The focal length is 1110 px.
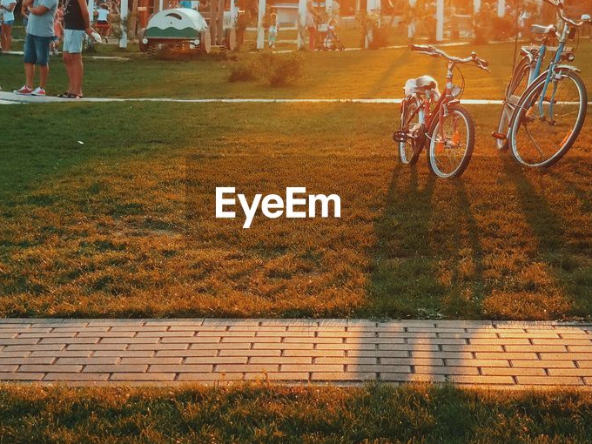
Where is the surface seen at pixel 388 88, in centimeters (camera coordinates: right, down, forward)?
(162, -233, 1926)

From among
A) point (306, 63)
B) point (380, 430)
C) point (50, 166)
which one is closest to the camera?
point (380, 430)

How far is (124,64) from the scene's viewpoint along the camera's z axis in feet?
82.9

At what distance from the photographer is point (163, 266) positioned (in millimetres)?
6751

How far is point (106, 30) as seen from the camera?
35813 mm

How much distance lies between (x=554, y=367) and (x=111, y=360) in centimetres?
194

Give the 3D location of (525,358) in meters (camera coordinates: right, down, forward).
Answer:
(1.02, 0.61, 4.90)

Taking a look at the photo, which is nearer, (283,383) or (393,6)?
(283,383)

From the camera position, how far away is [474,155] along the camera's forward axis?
10441 millimetres

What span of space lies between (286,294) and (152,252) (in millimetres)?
1350

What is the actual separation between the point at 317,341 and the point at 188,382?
0.81m

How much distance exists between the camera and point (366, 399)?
4.33 metres

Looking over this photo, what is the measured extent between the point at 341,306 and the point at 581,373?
150cm

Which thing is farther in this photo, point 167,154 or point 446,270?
point 167,154

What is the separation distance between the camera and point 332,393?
14.4ft

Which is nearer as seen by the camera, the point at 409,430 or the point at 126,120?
the point at 409,430

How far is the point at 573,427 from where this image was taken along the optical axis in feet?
13.3

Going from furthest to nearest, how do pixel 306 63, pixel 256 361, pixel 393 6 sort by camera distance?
pixel 393 6 → pixel 306 63 → pixel 256 361

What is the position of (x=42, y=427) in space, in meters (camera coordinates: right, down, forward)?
(-0.92, 0.74, 4.10)

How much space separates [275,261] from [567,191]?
310 cm

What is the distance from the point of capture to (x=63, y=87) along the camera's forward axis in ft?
61.8

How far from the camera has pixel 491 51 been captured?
103 ft

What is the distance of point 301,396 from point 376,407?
32 centimetres
